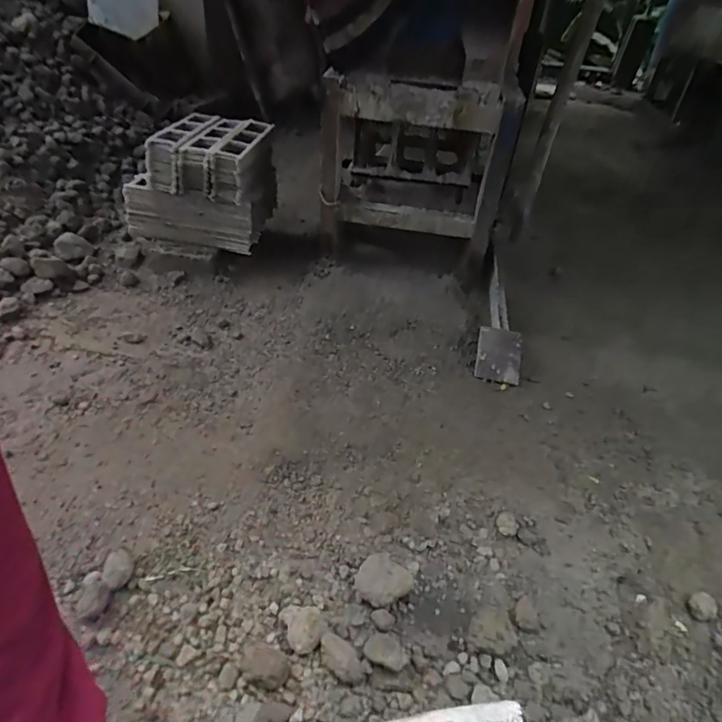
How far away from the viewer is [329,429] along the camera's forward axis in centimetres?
115.7

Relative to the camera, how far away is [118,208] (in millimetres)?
1936

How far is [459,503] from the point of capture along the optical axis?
104.3 centimetres

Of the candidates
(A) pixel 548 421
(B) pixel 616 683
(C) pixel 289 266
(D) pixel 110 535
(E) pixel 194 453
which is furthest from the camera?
(C) pixel 289 266

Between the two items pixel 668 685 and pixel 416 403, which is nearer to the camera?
pixel 668 685

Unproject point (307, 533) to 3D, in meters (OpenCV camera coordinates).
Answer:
(-0.105, 0.341, 0.973)

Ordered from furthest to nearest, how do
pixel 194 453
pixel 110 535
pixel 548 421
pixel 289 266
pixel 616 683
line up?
pixel 289 266 → pixel 548 421 → pixel 194 453 → pixel 110 535 → pixel 616 683

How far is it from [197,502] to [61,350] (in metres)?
0.69

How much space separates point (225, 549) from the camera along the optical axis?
937mm

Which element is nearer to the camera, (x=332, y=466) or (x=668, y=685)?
(x=668, y=685)

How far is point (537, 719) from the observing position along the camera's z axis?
74.2cm

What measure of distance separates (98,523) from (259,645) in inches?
16.35

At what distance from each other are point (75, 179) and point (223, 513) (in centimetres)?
160.4

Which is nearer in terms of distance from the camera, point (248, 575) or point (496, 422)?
point (248, 575)

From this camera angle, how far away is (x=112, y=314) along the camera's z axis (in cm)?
150.1

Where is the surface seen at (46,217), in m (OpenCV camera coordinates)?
(-1.097, -0.500, 1.718)

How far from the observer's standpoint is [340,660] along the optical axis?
76.5 centimetres

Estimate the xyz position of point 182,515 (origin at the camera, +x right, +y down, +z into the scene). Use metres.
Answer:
(-0.360, 0.311, 0.991)

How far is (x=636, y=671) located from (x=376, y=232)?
150.4 centimetres

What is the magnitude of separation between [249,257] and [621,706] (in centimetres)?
148.8

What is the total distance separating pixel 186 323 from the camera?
145.8 centimetres

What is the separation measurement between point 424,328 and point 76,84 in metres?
2.00

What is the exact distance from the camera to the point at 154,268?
1.62 metres
